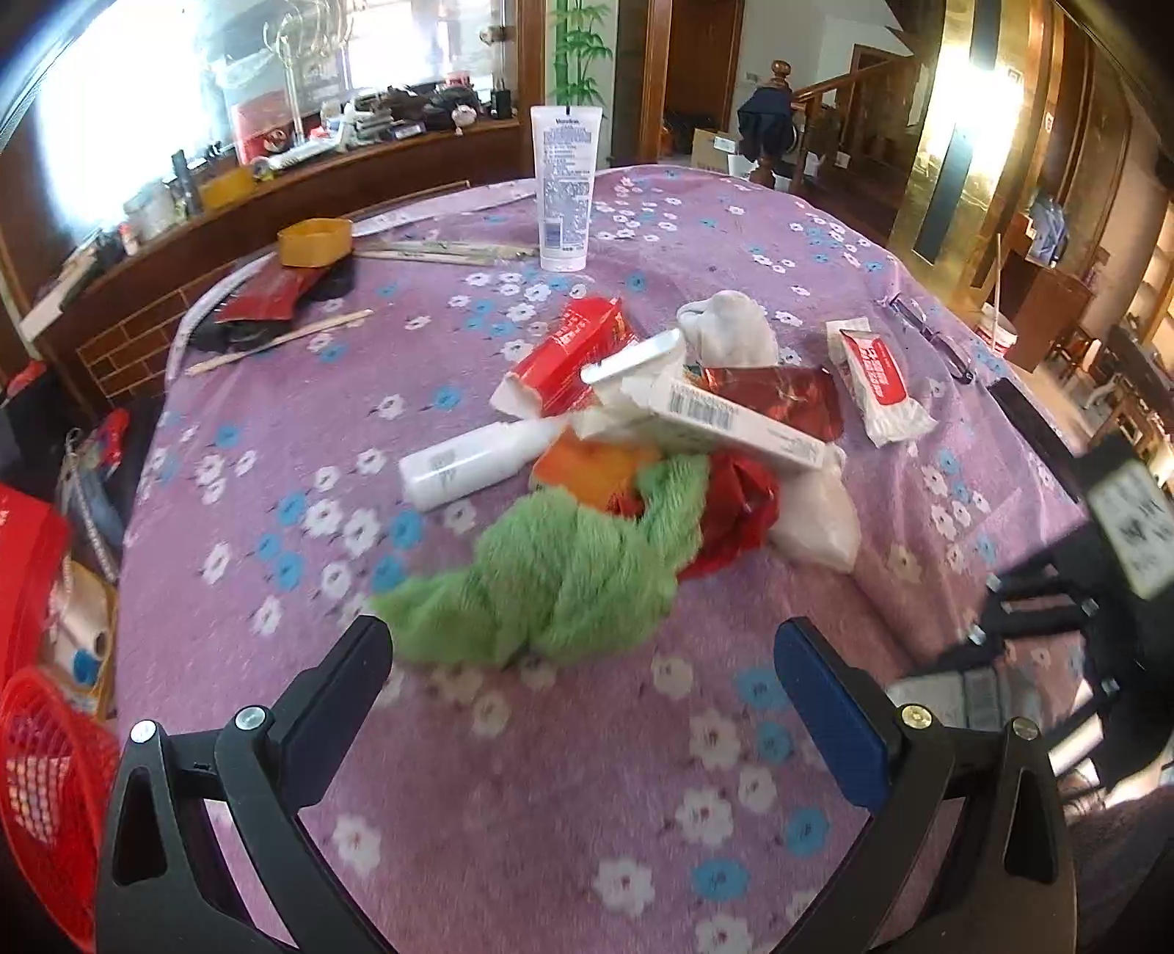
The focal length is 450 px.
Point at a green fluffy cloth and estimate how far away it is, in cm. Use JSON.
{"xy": [564, 581], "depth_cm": 14.8}
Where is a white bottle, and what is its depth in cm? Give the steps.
Pixel: (438, 475)
Opposite edges: (474, 430), (494, 483)
Size in pixels = √((494 - 474)² + (483 - 430)²) = 57 px
Real size ≈ 2.9 cm
Distance from the camera = focal length · real size / size in pixels = 450 · 2.9 / 57 = 22.9 cm
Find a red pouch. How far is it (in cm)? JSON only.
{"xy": [800, 398], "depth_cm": 18.8}
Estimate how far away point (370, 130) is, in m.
0.541
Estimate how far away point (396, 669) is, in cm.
17.9
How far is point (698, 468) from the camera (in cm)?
18.0
